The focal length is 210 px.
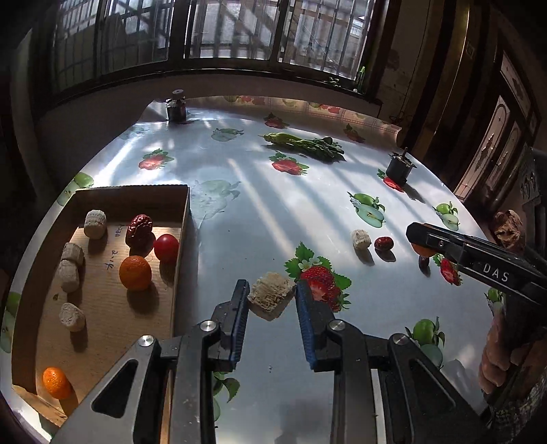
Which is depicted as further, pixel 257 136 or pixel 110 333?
pixel 257 136

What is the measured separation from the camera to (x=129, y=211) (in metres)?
0.249

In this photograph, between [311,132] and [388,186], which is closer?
[388,186]

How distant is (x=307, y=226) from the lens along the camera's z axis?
289 mm

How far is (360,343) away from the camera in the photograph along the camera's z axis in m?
0.064

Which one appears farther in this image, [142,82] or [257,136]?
[142,82]

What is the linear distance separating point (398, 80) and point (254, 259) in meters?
1.618

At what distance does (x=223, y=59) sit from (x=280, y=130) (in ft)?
3.157

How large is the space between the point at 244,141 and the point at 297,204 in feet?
0.772

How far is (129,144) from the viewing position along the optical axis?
0.391 m

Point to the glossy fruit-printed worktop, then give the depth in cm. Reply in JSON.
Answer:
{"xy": [239, 211], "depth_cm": 28.9}

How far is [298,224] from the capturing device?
290mm

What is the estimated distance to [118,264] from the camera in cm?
19.4

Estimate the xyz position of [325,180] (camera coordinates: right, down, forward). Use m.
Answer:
(0.101, -0.094, 0.385)

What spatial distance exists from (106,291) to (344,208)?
35.8 cm

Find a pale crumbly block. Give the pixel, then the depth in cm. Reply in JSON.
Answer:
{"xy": [271, 295], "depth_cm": 11.3}

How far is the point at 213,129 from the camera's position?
49.2 centimetres

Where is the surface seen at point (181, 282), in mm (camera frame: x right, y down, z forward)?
(-97, 55, 203)

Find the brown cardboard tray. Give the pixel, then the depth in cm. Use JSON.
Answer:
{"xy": [102, 191], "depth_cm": 22.5}

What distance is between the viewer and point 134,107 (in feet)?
3.126
